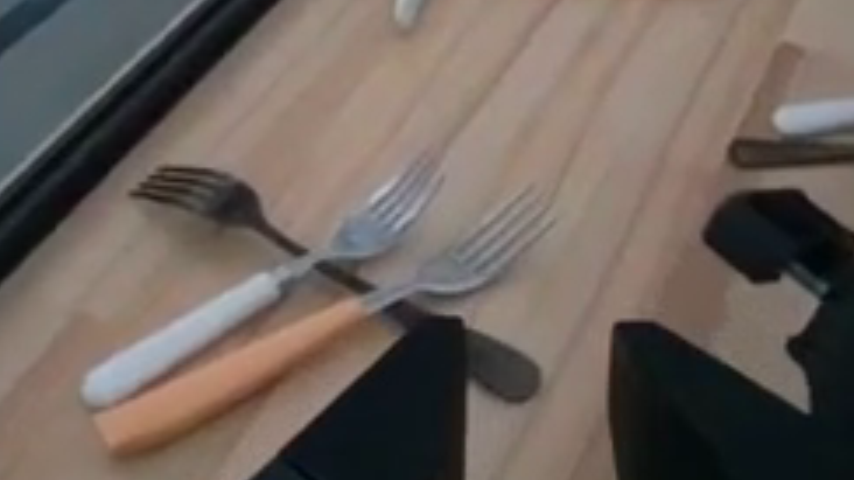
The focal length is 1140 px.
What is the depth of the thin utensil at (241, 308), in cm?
48.5
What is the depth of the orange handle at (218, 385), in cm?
43.2
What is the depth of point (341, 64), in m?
0.571
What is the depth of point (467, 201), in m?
0.508
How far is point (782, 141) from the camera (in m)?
0.530
